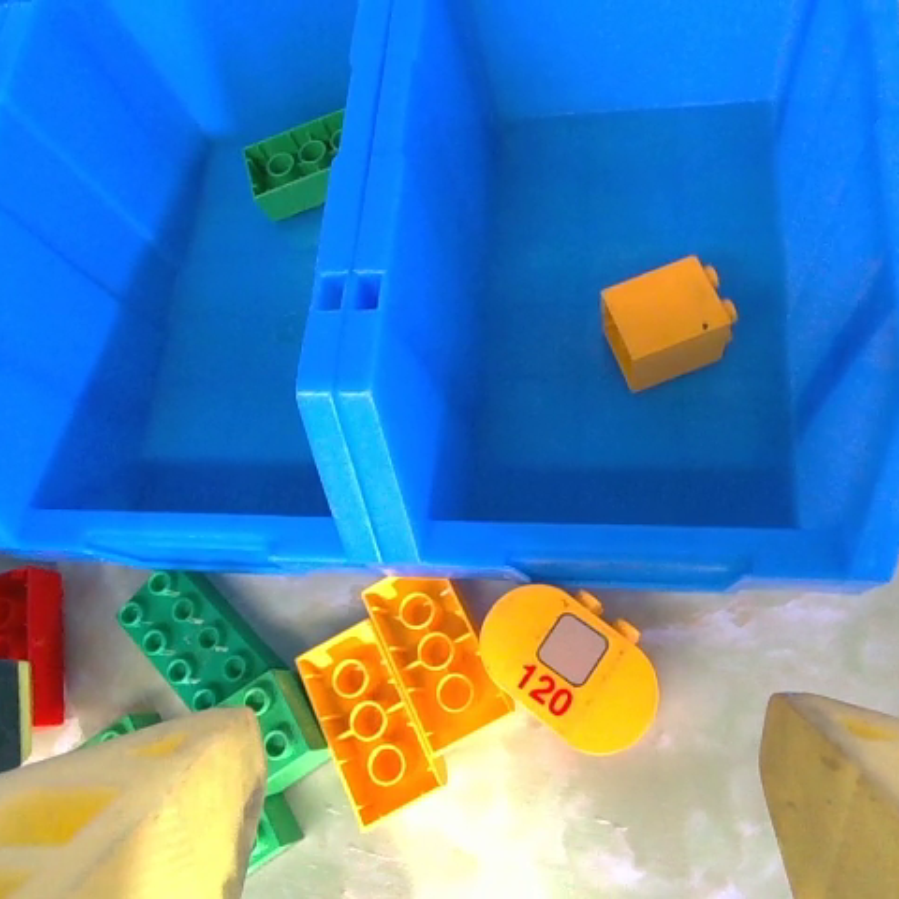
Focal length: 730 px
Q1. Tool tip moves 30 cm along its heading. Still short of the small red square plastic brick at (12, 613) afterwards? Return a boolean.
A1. false

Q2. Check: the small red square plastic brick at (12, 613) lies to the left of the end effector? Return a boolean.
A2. true

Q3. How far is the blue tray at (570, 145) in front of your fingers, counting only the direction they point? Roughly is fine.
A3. about 30 cm

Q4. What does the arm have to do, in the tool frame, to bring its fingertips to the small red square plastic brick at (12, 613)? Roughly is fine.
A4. left: 20 cm, down: 11 cm, forward: 17 cm

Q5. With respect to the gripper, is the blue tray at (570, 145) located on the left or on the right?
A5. right

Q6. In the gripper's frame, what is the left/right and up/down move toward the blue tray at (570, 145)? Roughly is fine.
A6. right: 3 cm, up: 6 cm

